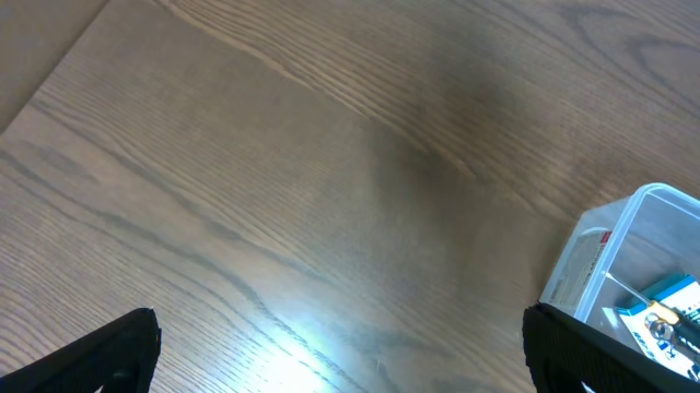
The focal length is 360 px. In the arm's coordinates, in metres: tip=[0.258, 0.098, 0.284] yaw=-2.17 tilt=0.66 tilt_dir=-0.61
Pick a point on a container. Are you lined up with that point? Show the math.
Container: pixel (650, 222)
Spot straight below the gripper: (350, 283)
Offset right in the picture ≈ 0.332 m
Offset up in the picture ≈ 0.067 m
Picture right, in the arm's axes = (cos(yaw), sin(yaw)) = (cos(-2.17), sin(-2.17)) = (-0.564, -0.826)
Picture up, in the arm's axes = (-sin(yaw), cos(yaw)) = (0.826, -0.564)
Move = offset right * picture right + offset up * picture up = 0.332 * (-0.564, -0.826) + 0.067 * (0.826, -0.564) = (-0.132, -0.312) m
Goal = tip + move = (0.258, 0.098) + (-0.132, -0.312) = (0.126, -0.214) m
Length of the move = sqrt((-0.132)^2 + (-0.312)^2) = 0.339 m
Lined up (within 0.02 m)? 0.339 >= 0.02, so no
